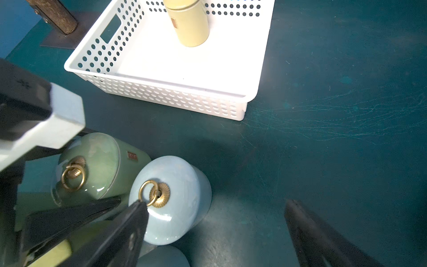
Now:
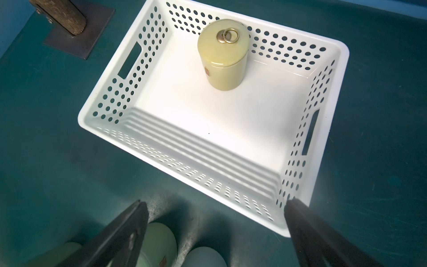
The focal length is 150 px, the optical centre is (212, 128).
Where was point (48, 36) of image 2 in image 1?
[44, 40]
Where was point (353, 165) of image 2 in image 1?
[309, 76]
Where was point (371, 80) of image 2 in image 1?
[311, 16]
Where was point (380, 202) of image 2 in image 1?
[338, 98]
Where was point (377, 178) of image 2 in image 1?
[331, 81]
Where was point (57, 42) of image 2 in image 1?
[52, 42]
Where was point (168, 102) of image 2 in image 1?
[147, 64]
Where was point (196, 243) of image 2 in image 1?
hidden
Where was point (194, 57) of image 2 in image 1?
[167, 30]
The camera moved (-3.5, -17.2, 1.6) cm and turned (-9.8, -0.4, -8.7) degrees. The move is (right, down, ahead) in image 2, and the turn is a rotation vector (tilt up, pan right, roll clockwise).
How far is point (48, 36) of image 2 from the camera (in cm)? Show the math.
Same point in image 1: (44, 40)
Lens distortion: small, but non-square pixels can throw off triangulation
Estimated depth ≈ 37.5 cm
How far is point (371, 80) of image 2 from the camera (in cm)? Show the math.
Same point in image 1: (311, 16)
Lens distortion: small, but non-square pixels can throw off triangulation
Estimated depth ≈ 28.2 cm
